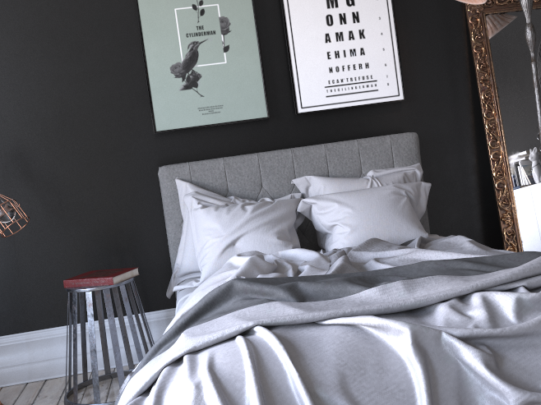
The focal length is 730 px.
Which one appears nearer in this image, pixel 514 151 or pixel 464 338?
pixel 464 338

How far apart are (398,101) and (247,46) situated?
1.12 meters

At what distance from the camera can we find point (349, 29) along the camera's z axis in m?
4.99

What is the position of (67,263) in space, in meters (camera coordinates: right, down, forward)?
(-1.35, 0.40, 4.89)

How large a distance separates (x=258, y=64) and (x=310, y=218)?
113 cm

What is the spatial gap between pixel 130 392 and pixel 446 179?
10.5ft

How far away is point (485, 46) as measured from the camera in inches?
201

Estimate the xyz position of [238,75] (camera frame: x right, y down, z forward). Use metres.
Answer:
(-0.21, -0.86, 4.91)

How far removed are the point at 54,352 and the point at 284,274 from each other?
2.21 meters

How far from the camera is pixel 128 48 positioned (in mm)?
4852

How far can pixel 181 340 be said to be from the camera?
274 cm

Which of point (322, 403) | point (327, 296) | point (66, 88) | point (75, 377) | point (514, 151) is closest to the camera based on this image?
point (322, 403)

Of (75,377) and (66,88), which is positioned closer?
(75,377)

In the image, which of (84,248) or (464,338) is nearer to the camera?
(464,338)

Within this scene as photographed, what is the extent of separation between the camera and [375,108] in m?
5.10

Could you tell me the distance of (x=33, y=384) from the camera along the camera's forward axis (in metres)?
4.82

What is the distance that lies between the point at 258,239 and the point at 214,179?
726mm

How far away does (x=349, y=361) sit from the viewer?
2.44m

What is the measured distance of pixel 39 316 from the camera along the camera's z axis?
4.89 m

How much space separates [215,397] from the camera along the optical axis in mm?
2322

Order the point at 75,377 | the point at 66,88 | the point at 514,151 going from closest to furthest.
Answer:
the point at 75,377, the point at 66,88, the point at 514,151

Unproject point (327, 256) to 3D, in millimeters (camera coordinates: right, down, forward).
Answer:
(297, 281, 3794)

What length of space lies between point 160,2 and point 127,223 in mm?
1500
